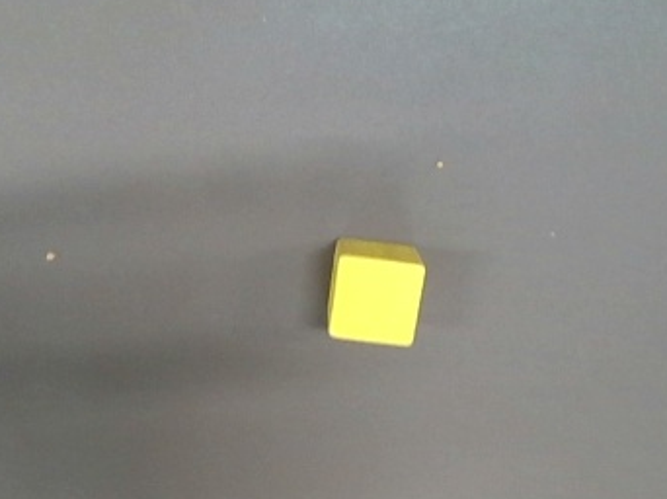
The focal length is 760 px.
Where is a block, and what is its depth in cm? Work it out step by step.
Pixel: (375, 295)
Edges: (328, 286), (421, 298)
Apparent size = sqrt((421 - 328)^2 + (298 - 286)^2) = 94 px
Real size: about 5.3 cm
Depth = focal length * real size / apparent size = 760 * 5.3 / 94 = 42.9 cm
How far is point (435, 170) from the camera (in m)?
0.452
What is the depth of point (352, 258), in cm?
42.6
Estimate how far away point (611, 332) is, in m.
0.483
